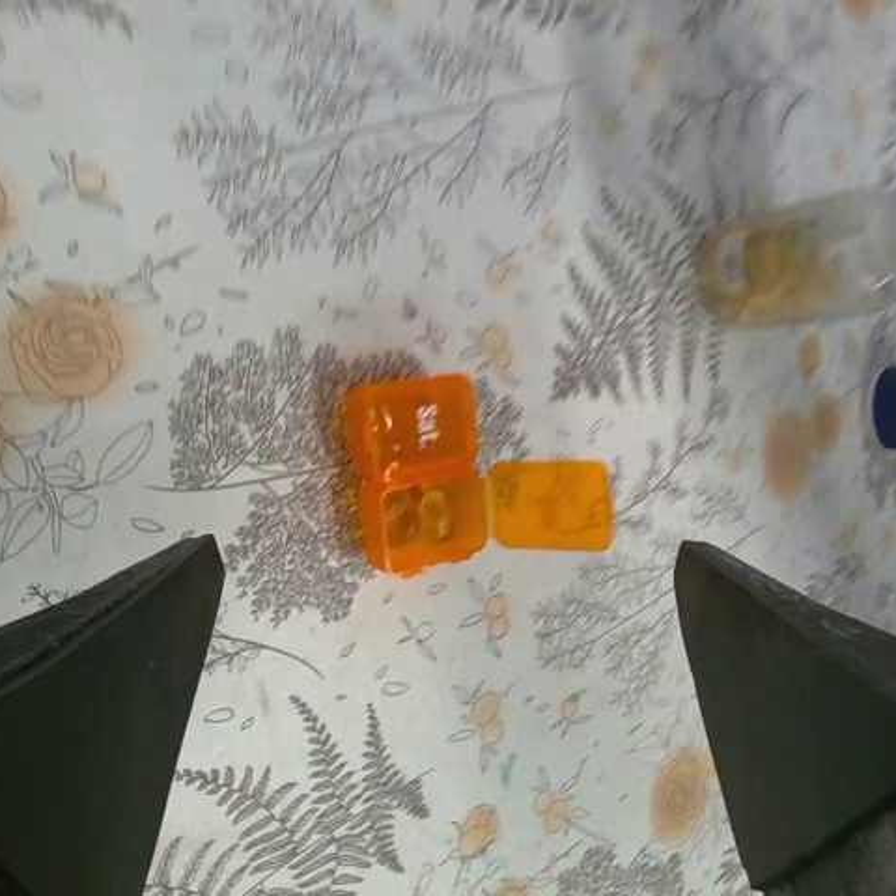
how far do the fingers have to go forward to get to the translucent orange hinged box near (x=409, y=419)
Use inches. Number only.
3.2
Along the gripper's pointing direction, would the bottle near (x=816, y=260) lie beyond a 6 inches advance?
yes
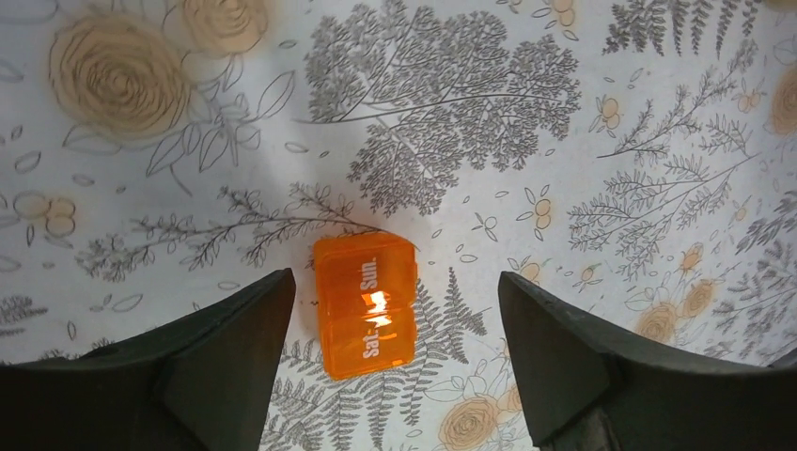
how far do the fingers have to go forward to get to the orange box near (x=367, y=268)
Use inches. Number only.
0.4
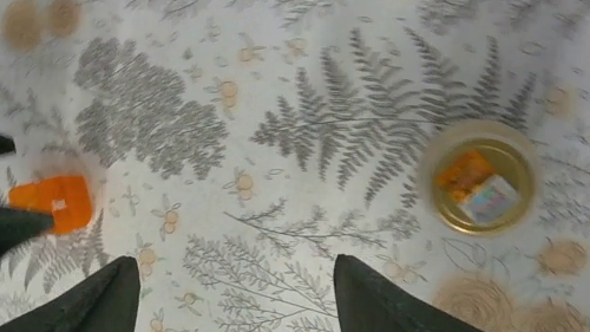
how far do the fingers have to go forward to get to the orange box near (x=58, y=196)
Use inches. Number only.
6.1
